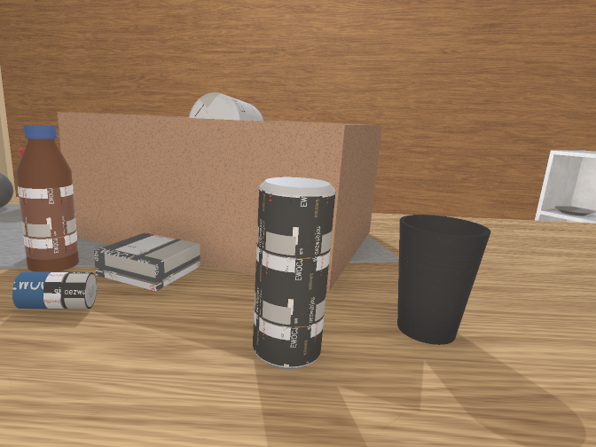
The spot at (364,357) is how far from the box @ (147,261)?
224 millimetres
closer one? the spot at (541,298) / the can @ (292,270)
the can @ (292,270)
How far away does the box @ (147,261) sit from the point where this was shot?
383 millimetres
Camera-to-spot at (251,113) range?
578 millimetres
